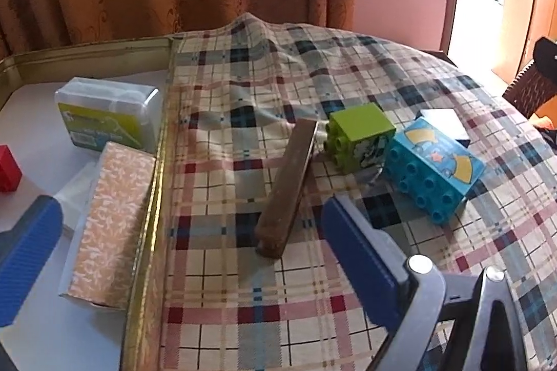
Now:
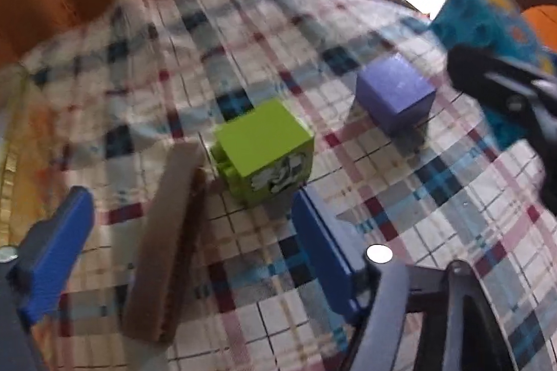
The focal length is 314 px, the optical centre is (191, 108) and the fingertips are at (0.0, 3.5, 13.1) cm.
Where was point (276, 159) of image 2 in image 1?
[372, 135]
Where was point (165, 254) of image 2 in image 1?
[294, 188]
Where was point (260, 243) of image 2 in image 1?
[350, 197]
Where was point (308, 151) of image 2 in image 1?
[390, 140]
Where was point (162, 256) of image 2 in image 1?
[292, 189]
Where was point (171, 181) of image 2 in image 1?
[297, 140]
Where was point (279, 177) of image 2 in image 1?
[369, 152]
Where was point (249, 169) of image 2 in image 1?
[356, 137]
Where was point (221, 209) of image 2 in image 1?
[323, 172]
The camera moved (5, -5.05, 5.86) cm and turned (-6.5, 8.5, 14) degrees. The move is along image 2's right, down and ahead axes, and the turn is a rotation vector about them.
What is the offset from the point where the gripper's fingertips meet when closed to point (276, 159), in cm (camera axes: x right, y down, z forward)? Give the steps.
In image 1: (372, 135)
Lens distortion: large, but it mostly cancels out here
With the camera's turn undone = (372, 135) rotated by (6.5, -8.5, -14) degrees = (312, 63)
Shift in y = 63 - 159 = -96 px
Pixels from centre = 63 - 108 = -45 px
Depth = (focal length * move down - pixels from centre * move ahead) / shift = (314 * (-5.05) - (-45) * 5.86) / (-96) = (-1585.7 - (-263.7)) / (-96) = -1322 / (-96) = 13.8 cm
Right of the camera = (x - centre x) * depth / focal length = (276 - 191) * 13.8 / 314 = 3.7 cm
Down from the camera = (y - centre y) * depth / focal length = (159 - 108) * 13.8 / 314 = 2.2 cm
Offset = (right, down, depth) - fingertips = (3.7, 2.2, 13.8) - (0.0, 3.5, 13.1) = (3.7, -1.3, 0.7) cm
Is that point where the fingertips would close? maybe
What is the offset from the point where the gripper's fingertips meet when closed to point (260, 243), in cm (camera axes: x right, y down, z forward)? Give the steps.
In image 1: (350, 197)
Lens distortion: large, but it mostly cancels out here
With the camera's turn undone = (350, 197) rotated by (6.5, -8.5, -14) degrees = (304, 123)
Shift in y = 123 - 243 = -120 px
Pixels from centre = 123 - 108 = 15 px
Depth = (focal length * move down - pixels from centre * move ahead) / shift = (314 * (-5.05) - 15 * 5.86) / (-120) = (-1585.7 - 87.9) / (-120) = -1673.6 / (-120) = 13.9 cm
Right of the camera ≈ 3.3 cm
Down from the camera ≈ 6.5 cm
Offset = (right, down, depth) - fingertips = (3.3, 6.5, 13.9) - (0.0, 3.5, 13.1) = (3.3, 3.0, 0.8) cm
Is that point where the fingertips would close? no
